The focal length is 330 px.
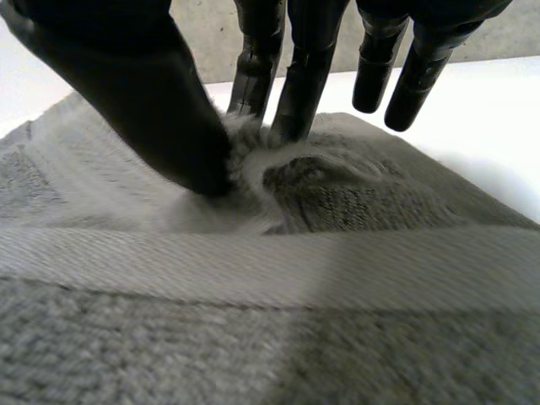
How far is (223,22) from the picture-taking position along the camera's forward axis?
2.097 feet

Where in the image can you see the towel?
(254, 279)

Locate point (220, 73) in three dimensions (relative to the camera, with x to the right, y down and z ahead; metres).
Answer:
(-0.097, -0.265, 0.697)

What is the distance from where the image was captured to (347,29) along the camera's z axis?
0.533 meters

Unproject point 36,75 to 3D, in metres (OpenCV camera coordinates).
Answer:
(-0.487, -0.263, 0.696)

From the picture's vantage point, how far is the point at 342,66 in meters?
0.561

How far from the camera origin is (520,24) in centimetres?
42.5

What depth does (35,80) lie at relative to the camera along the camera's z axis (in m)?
0.694

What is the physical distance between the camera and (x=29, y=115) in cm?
69.0

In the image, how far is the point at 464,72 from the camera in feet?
1.372

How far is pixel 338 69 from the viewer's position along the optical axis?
1.860 ft
